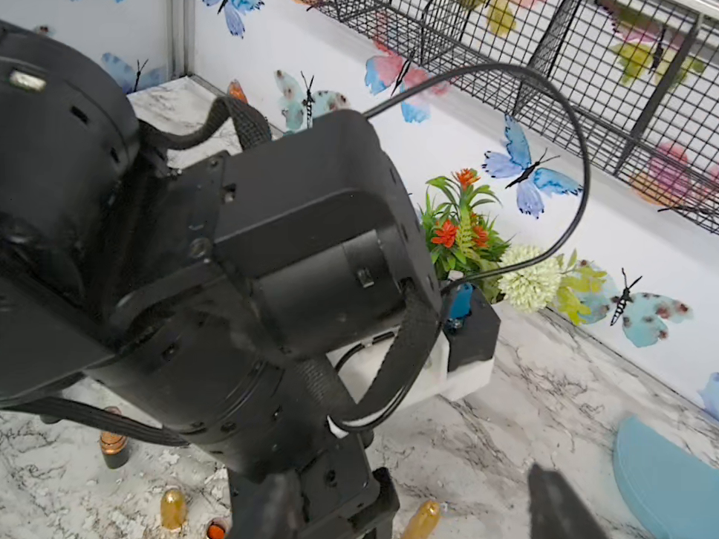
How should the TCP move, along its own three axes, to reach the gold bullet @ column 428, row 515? right: 2.1 centimetres, down: 28.7 centimetres, forward: 19.7 centimetres
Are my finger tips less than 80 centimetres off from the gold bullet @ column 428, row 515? yes
